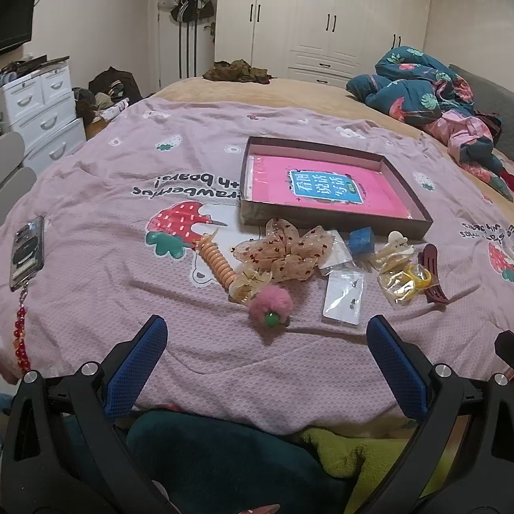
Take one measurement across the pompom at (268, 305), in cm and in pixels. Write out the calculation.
Real size ≈ 3.9 cm
Edge pixels: (249, 305), (292, 305)
Apparent size = 292 - 249 = 43 px
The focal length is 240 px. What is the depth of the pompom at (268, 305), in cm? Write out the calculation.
Depth = focal length * real size / apparent size = 240 * 3.9 / 43 = 21.8 cm
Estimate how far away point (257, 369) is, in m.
0.195
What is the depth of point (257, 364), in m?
0.198
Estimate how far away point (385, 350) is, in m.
0.087
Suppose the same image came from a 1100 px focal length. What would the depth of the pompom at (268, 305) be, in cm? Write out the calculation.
Depth = focal length * real size / apparent size = 1100 * 3.9 / 43 = 99.8 cm
